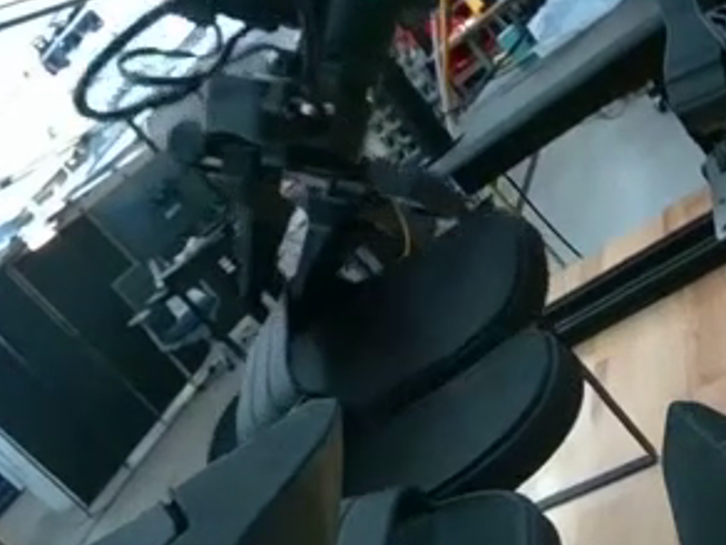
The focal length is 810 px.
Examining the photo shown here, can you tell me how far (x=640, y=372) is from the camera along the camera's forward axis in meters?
0.667

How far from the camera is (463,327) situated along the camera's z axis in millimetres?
397

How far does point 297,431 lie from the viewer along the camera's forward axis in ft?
0.309

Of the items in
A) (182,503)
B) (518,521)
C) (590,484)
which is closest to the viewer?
(182,503)

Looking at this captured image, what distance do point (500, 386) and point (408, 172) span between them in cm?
14.3

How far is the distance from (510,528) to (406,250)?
0.205 meters

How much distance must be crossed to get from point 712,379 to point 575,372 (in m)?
0.281

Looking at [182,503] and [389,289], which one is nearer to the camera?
[182,503]

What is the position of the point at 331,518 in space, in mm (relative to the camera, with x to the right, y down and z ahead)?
(-4, 30, 97)

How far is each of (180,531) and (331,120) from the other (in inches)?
15.81

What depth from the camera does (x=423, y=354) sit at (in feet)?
1.320

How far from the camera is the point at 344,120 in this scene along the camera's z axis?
0.460 metres

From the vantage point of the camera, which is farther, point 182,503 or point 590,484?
point 590,484

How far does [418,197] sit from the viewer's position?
44.4 centimetres

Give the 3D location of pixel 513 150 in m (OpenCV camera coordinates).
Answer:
(0.216, -0.173, 1.140)

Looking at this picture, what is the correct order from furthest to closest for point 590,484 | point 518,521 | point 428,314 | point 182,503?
point 590,484
point 428,314
point 518,521
point 182,503

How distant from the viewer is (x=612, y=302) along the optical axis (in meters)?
0.749

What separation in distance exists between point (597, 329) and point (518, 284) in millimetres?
404

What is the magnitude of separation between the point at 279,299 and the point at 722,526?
16.14 inches

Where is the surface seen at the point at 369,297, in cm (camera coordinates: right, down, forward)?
(0.4, 1.4, 45.9)

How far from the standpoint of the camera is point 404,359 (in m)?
0.409

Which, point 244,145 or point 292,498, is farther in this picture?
point 244,145

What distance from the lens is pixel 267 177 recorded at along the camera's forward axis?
468 millimetres
